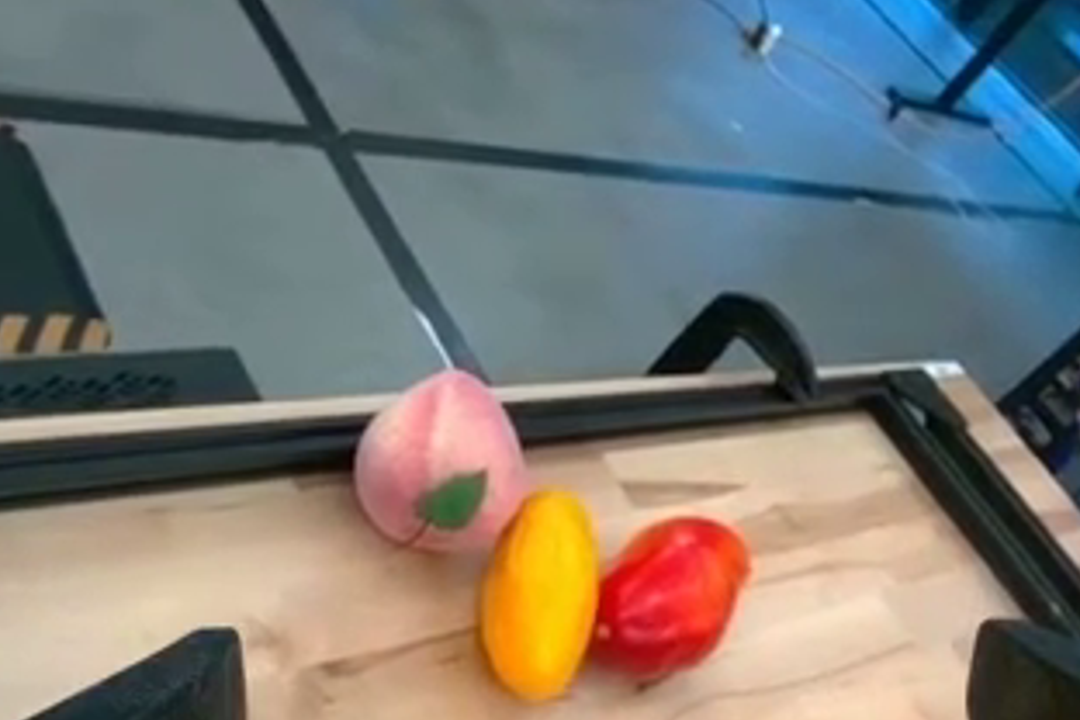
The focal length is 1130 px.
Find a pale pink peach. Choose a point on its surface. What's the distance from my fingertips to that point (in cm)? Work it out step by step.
Where the fingertips would meet: pixel (610, 678), depth ≈ 11.0 cm
Pale pink peach: pixel (437, 437), depth ≈ 49.6 cm
Ahead = object depth − fingertip depth = 49.6 − 11.0 = 38.6 cm
Right of the fingertips ≈ -4.0 cm
Down from the fingertips ≈ -3.9 cm
Distance = √(ahead² + right² + down²) = √(38.6² + (-4.0)² + (-3.9)²) = 39.0 cm
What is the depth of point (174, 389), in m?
0.911
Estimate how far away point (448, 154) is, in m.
2.620
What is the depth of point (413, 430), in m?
0.500
